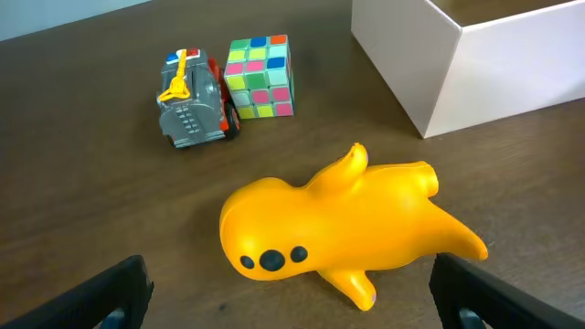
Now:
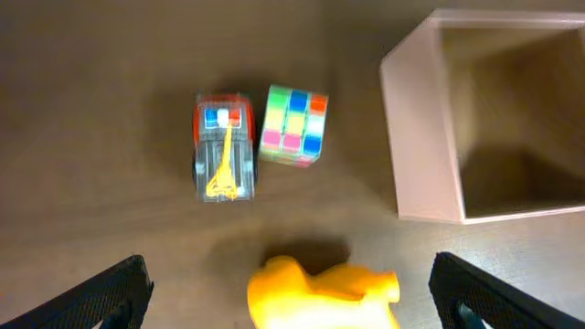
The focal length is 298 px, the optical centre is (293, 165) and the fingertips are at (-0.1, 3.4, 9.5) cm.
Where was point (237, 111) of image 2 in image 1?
[195, 50]
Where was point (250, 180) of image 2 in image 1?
[214, 100]
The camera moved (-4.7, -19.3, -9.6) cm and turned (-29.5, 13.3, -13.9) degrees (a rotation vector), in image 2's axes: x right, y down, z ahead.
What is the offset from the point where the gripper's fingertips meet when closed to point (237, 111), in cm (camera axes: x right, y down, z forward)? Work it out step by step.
Match in image 1: (195, 50)
Lens distortion: small
Corrected for the turn = (195, 50) rotated by (29.5, -13.3, 13.9) degrees = (108, -295)
Shift in y = -295 - 111 = -406 px
Pixels from centre = -295 - 165 = -460 px
Depth = (focal length · move down - pixels from centre · move ahead) / shift = (298 · (-19.3) - (-460) · (-9.6)) / (-406) = (-5751.4 - 4416) / (-406) = -10167.4 / (-406) = 25.0 cm
Right of the camera = (x - centre x) · depth / focal length = (237 - 293) · 25.0 / 298 = -4.7 cm
Down from the camera = (y - centre y) · depth / focal length = (111 - 165) · 25.0 / 298 = -4.5 cm
Offset = (right, down, depth) - fingertips = (-4.7, -4.5, 25.0) - (-0.1, 3.4, 9.5) = (-4.6, -7.9, 15.5) cm
Would closing now pinch that exact spot? no
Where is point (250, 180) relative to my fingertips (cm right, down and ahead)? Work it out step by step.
Match in image 1: (214, 100)
Lens distortion: small
Corrected for the turn = (214, 100) rotated by (29.5, -13.3, 13.9) degrees = (140, -163)
Shift in y = -163 - 180 = -343 px
Pixels from centre = -163 - 165 = -328 px
Depth = (focal length · move down - pixels from centre · move ahead) / shift = (298 · (-19.3) - (-328) · (-9.6)) / (-343) = (-5751.4 - 3148.8) / (-343) = -8900.2 / (-343) = 25.9 cm
Right of the camera = (x - centre x) · depth / focal length = (250 - 293) · 25.9 / 298 = -3.7 cm
Down from the camera = (y - centre y) · depth / focal length = (180 - 165) · 25.9 / 298 = 1.3 cm
Offset = (right, down, depth) - fingertips = (-3.7, 1.3, 25.9) - (-0.1, 3.4, 9.5) = (-3.6, -2.1, 16.4) cm
Would closing now pinch that exact spot? no
